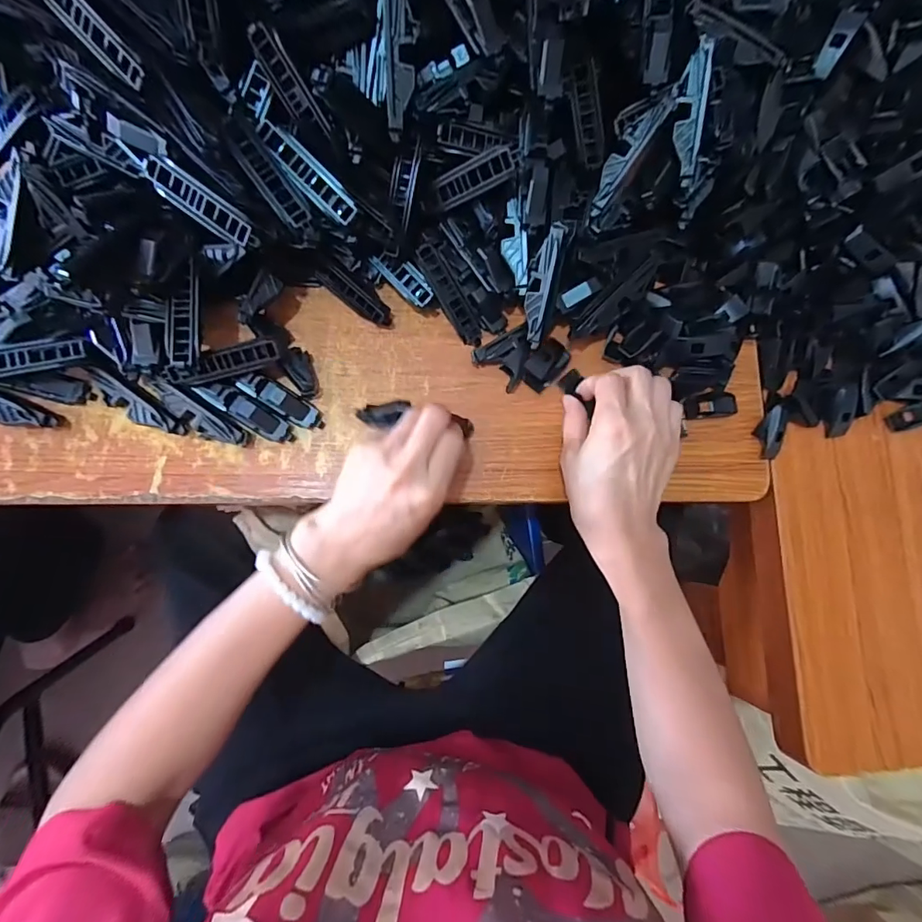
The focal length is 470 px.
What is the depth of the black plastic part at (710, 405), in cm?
36.8
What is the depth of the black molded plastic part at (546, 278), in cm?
32.6
